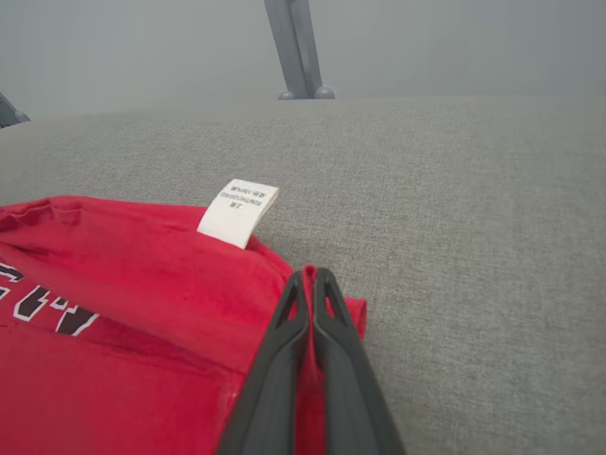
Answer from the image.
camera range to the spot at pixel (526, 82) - 48 centimetres
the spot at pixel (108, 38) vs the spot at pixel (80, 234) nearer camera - the spot at pixel (80, 234)
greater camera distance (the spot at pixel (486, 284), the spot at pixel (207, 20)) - the spot at pixel (207, 20)
